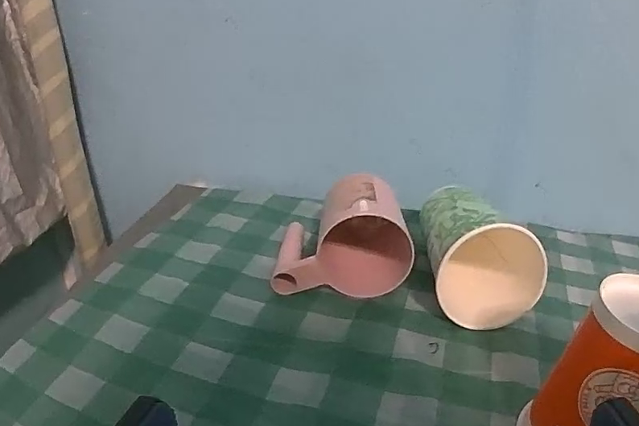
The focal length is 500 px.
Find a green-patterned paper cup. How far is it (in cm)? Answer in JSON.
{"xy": [488, 266], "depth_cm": 39.5}
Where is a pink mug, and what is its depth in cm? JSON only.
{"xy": [364, 254], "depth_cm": 41.0}
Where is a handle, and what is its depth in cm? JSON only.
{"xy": [292, 276], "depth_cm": 38.3}
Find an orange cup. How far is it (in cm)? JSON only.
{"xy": [636, 335], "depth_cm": 20.7}
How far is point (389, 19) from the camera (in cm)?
44.9
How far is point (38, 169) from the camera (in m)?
0.479
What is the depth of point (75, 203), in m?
0.491
